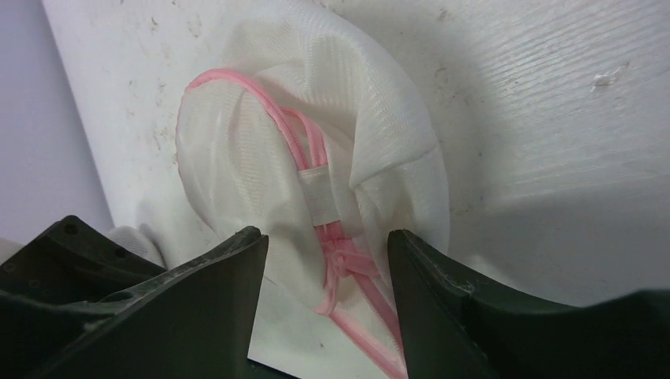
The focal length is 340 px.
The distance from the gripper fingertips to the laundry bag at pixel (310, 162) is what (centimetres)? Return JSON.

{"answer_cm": 3.5}

